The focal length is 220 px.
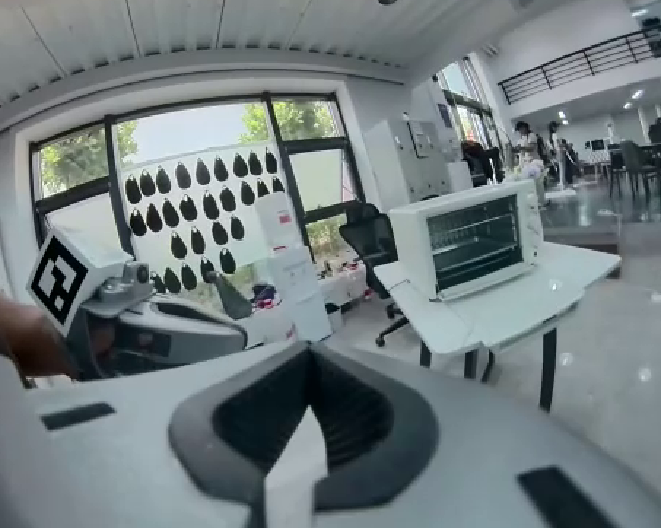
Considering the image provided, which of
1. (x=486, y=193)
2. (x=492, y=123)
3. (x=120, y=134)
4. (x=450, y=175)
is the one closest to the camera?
(x=486, y=193)

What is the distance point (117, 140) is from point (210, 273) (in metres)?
1.625

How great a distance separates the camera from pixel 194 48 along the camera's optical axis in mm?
1235

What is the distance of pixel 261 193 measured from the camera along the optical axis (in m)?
2.178

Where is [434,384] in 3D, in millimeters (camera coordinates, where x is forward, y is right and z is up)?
(72, 37, -43)

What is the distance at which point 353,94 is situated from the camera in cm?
225.3

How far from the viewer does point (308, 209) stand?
7.962ft

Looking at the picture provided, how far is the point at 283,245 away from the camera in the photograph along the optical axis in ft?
5.849

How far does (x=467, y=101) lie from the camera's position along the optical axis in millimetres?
4095

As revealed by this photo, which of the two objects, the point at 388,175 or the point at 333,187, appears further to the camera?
the point at 333,187

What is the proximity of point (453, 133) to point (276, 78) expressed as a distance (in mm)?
3174

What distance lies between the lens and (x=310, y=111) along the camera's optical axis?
2.328 metres

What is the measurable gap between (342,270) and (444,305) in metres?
1.830

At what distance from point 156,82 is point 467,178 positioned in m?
3.767

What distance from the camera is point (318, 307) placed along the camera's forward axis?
1918mm

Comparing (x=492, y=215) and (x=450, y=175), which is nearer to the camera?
(x=492, y=215)

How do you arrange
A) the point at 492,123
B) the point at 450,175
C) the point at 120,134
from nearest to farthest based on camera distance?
1. the point at 120,134
2. the point at 450,175
3. the point at 492,123

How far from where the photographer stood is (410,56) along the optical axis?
222.9 centimetres

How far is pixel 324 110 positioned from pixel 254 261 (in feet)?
6.853

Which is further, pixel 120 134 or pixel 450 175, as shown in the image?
pixel 450 175

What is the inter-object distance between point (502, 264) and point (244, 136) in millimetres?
2428

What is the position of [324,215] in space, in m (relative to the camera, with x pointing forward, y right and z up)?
(2.499, -0.065, 0.562)

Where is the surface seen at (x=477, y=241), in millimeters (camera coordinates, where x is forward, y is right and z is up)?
(600, 442, 58)
